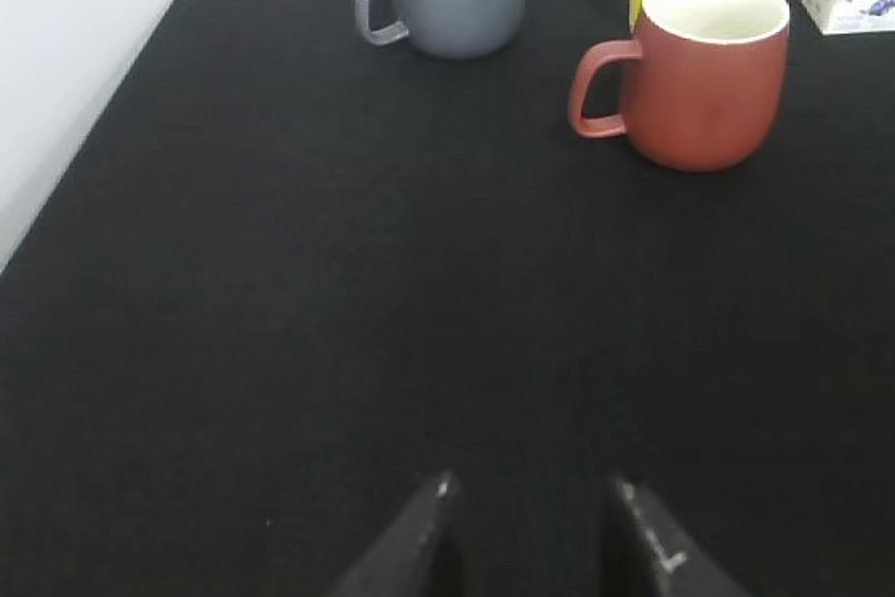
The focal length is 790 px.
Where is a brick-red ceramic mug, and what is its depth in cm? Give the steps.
Pixel: (705, 69)
Edge pixels: (615, 40), (779, 97)
Apparent span = sqrt((779 - 615)**2 + (97 - 40)**2) = 174 px
True span ~ 9.3 cm
Depth = focal length * true span / apparent span = 790 * 9.3 / 174 = 42.2 cm
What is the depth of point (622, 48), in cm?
41.9
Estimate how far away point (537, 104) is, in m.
0.49
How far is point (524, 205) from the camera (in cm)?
42.3
